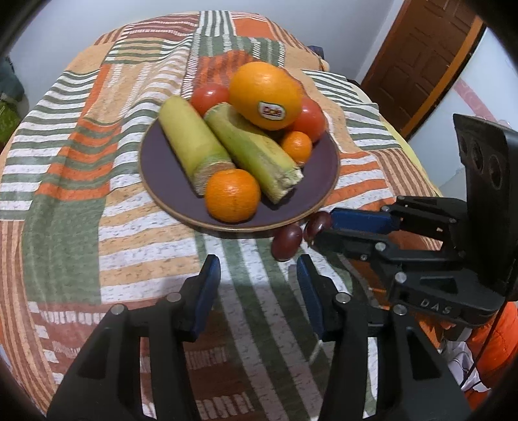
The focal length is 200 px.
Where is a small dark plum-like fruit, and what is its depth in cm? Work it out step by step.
Pixel: (287, 242)
Opposite edges: (278, 261), (294, 223)
Span in the image = sqrt((294 - 278)**2 + (261 - 223)**2) = 41 px
Physical span ~ 2.8 cm
Distance from the camera = focal length * physical span / span in the image = 200 * 2.8 / 41 = 13.7 cm
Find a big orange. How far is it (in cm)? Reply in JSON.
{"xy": [265, 94], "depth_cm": 11.9}
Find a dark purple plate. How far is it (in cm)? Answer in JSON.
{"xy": [164, 178], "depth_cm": 14.3}
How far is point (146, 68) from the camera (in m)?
0.249
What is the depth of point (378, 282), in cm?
12.6
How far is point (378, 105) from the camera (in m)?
1.571
